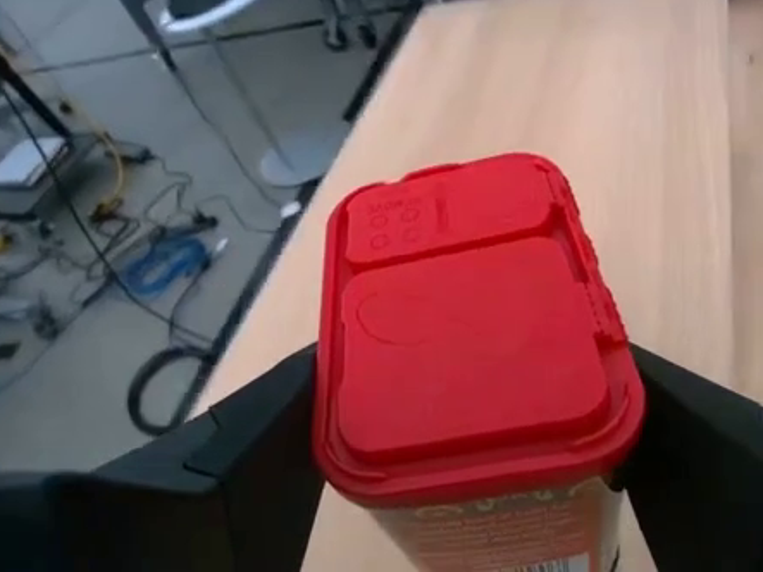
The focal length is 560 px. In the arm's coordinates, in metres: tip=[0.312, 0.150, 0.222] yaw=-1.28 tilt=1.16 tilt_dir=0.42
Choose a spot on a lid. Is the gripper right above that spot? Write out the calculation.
Lid: at (331, 435)
Spot straight below the gripper: (474, 364)
Gap right in the image ≈ -0.018 m
Gap up in the image ≈ -0.023 m
Image right, in the arm's axes = (cos(yaw), sin(yaw)) = (cos(-1.28), sin(-1.28)) = (0.287, -0.958)
Image up, in the arm's axes = (-sin(yaw), cos(yaw)) = (0.958, 0.287)
Move = gap right · image right + gap up · image up = -0.018 · (0.287, -0.958) + (-0.023) · (0.958, 0.287) = (-0.027, 0.011) m
Target = tip + move = (0.312, 0.150) + (-0.027, 0.011) = (0.285, 0.161) m
Length of the move = √((-0.027)² + 0.011²) = 0.029 m
Lined up (within 0.02 m)? 0.029 ≥ 0.02, so no
